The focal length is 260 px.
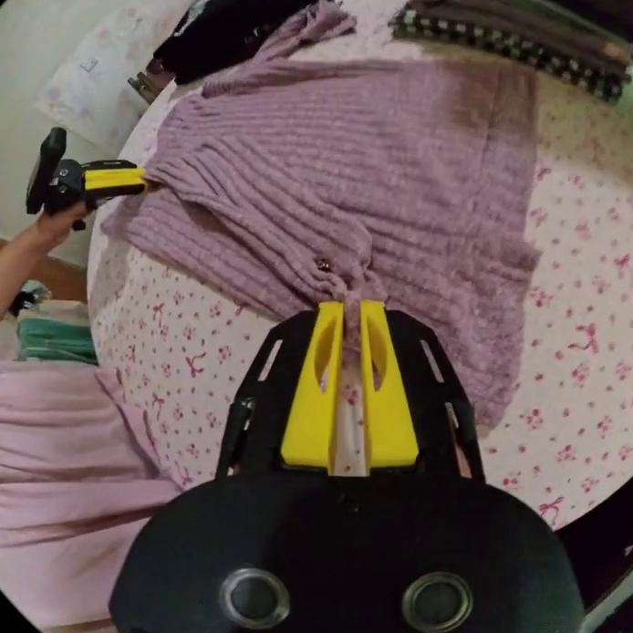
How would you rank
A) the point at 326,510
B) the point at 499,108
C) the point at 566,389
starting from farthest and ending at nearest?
1. the point at 499,108
2. the point at 566,389
3. the point at 326,510

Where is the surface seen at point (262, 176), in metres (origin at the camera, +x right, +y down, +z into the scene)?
(-0.073, -0.177, 0.296)

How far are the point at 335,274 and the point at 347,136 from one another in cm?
19.0

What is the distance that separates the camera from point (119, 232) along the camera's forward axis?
456 millimetres

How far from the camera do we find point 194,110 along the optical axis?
43.8 cm

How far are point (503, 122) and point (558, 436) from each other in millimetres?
351

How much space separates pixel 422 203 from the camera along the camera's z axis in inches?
8.54

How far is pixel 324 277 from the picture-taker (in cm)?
24.0

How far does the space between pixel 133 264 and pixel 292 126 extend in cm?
36.4

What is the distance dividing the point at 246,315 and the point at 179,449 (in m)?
0.217

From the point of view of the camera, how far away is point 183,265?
0.336 meters

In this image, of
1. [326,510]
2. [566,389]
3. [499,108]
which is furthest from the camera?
[499,108]

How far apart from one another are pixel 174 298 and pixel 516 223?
1.407 feet

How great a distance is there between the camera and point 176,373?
32.1 cm

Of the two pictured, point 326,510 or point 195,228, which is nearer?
point 326,510

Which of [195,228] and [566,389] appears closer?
[566,389]

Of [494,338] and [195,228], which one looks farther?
[195,228]

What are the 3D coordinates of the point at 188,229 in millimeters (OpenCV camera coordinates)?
(-189, -124, 338)

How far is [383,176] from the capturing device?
0.239 m

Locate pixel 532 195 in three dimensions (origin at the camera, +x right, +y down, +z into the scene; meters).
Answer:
(0.218, -0.124, 0.183)

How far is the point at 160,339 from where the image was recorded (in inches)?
13.54

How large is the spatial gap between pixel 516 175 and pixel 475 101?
132mm

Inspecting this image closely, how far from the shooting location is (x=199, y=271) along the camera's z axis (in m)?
0.314
